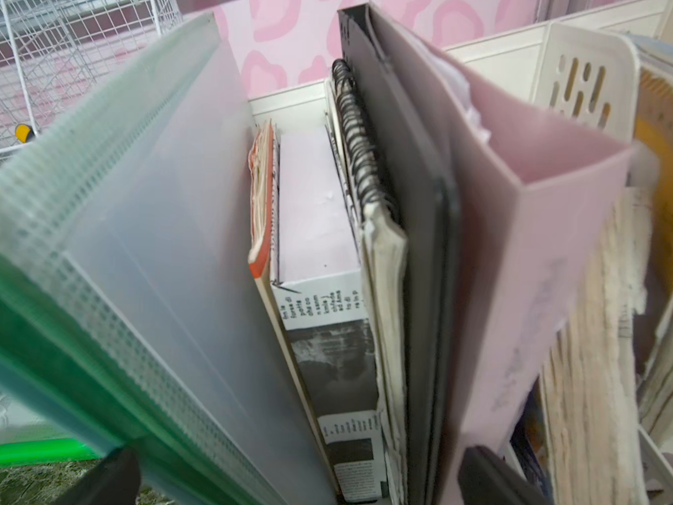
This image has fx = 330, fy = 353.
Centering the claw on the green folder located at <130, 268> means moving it 1.4 inches to the left and 2.2 inches up.
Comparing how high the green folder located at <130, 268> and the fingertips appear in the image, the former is higher.
